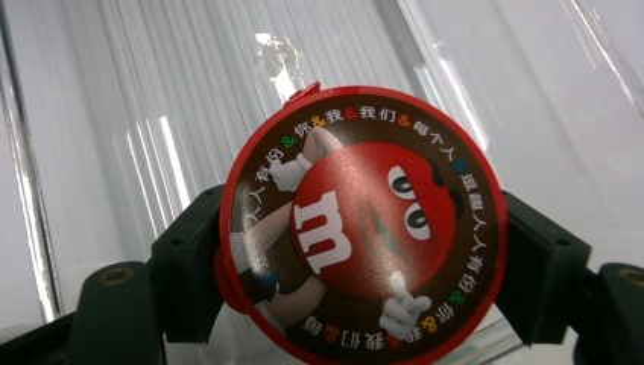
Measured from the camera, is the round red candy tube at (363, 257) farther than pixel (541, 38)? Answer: No
